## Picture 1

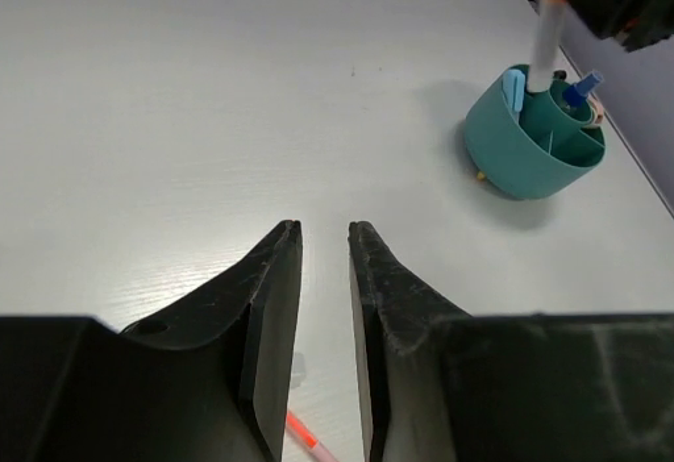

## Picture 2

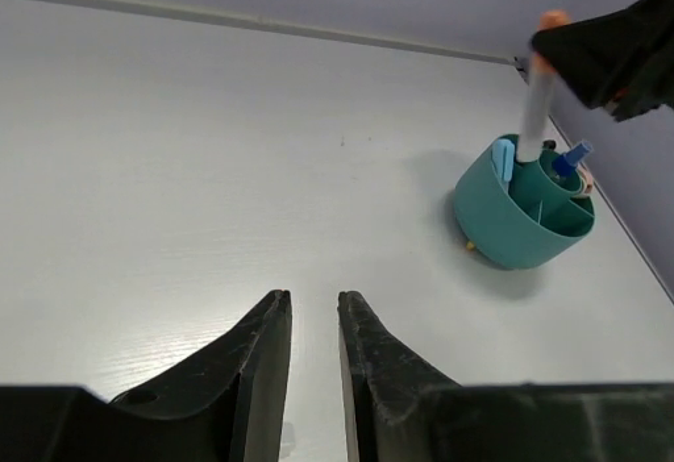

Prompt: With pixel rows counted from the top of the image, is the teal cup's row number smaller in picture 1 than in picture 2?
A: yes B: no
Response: A: yes

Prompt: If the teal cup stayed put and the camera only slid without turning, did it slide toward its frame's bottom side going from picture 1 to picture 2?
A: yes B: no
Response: B: no

